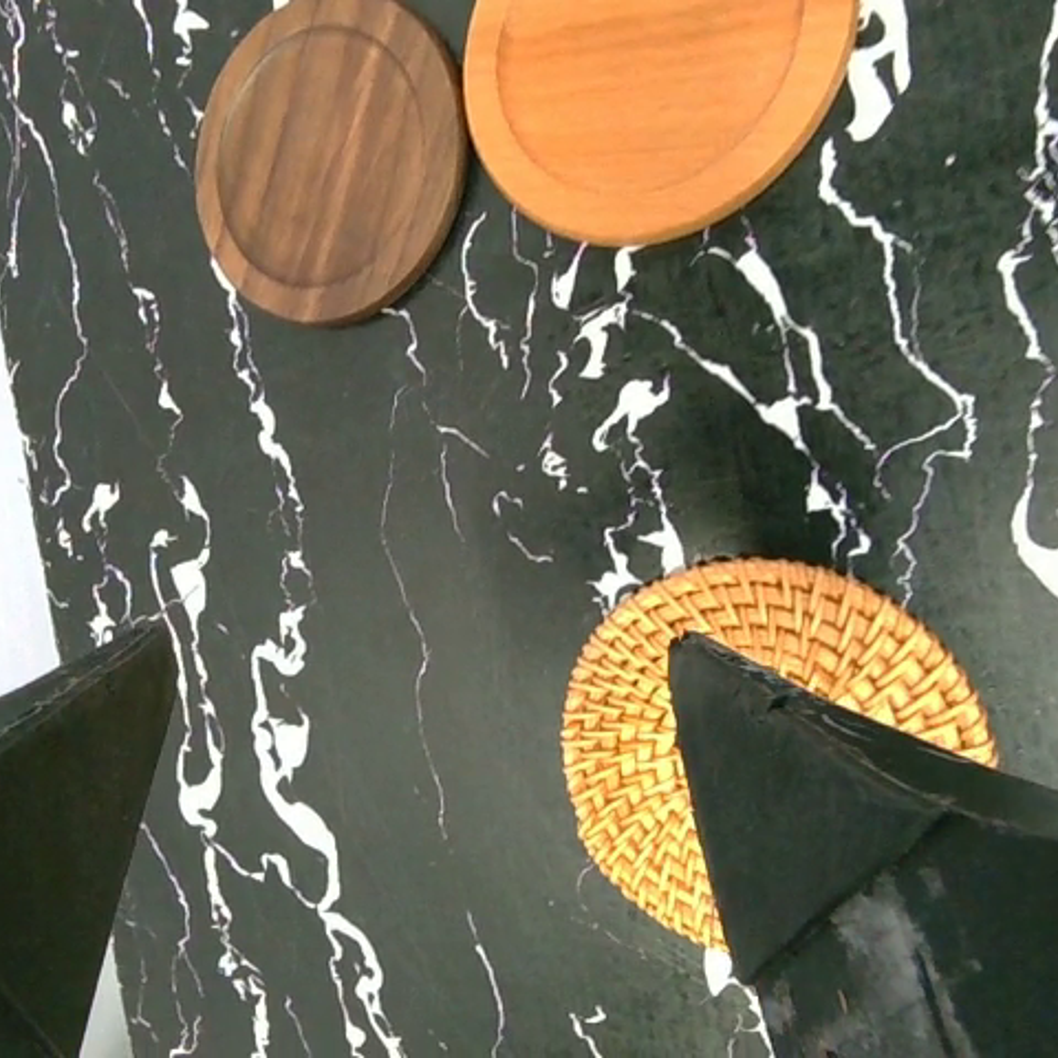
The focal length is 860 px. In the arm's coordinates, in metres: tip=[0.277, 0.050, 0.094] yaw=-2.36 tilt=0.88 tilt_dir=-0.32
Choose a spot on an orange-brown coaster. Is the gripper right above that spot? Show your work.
Orange-brown coaster: at (631, 120)
Going straight down, the gripper lands at: (575, 581)
Error right in the image: about 0.014 m
Error up in the image: about 0.110 m
Image right, in the arm's axes = (cos(yaw), sin(yaw)) = (cos(-2.36), sin(-2.36)) = (-0.710, -0.704)
Image up, in the arm's axes = (-sin(yaw), cos(yaw)) = (0.704, -0.710)
Move = error right * image right + error up * image up = 0.014 * (-0.710, -0.704) + 0.110 * (0.704, -0.710) = (0.067, -0.088) m
Target = tip + move = (0.277, 0.050) + (0.067, -0.088) = (0.344, -0.038) m
Length of the move = sqrt(0.067^2 + (-0.088)^2) = 0.111 m
Lined up (within 0.02 m)? 0.111 >= 0.02, so no
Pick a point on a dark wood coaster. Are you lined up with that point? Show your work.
Dark wood coaster: at (331, 142)
Going straight down, the gripper lands at: (575, 581)
Error right in the image: about -0.070 m
Error up in the image: about 0.118 m
Image right, in the arm's axes = (cos(yaw), sin(yaw)) = (cos(-2.36), sin(-2.36)) = (-0.710, -0.704)
Image up, in the arm's axes = (-sin(yaw), cos(yaw)) = (0.704, -0.710)
Move = error right * image right + error up * image up = -0.070 * (-0.710, -0.704) + 0.118 * (0.704, -0.710) = (0.133, -0.034) m
Target = tip + move = (0.277, 0.050) + (0.133, -0.034) = (0.410, 0.016) m
Length of the move = sqrt(0.133^2 + (-0.034)^2) = 0.137 m
Lined up (within 0.02 m)? 0.137 >= 0.02, so no
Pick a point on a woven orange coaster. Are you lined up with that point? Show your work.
Woven orange coaster: at (807, 622)
Going straight down, the gripper lands at: (575, 581)
Error right in the image: about 0.057 m
Error up in the image: about -0.003 m
Image right, in the arm's axes = (cos(yaw), sin(yaw)) = (cos(-2.36), sin(-2.36)) = (-0.710, -0.704)
Image up, in the arm's axes = (-sin(yaw), cos(yaw)) = (0.704, -0.710)
Move = error right * image right + error up * image up = 0.057 * (-0.710, -0.704) + (-0.003) * (0.704, -0.710) = (-0.043, -0.038) m
Target = tip + move = (0.277, 0.050) + (-0.043, -0.038) = (0.234, 0.012) m
Length of the move = sqrt((-0.043)^2 + (-0.038)^2) = 0.057 m
Lined up (within 0.02 m)? 0.057 >= 0.02, so no
